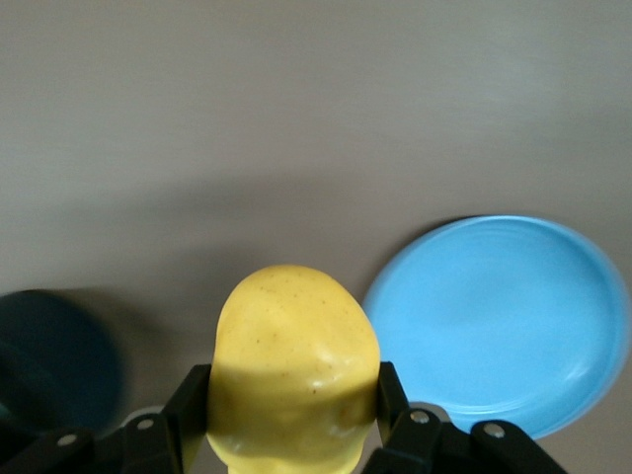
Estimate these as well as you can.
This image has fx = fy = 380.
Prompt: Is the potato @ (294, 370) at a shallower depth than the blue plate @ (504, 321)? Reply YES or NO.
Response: YES

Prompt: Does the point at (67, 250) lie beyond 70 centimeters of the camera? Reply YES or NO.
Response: NO

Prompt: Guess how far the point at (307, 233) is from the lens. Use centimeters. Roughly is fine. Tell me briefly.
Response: That's 31 centimeters.

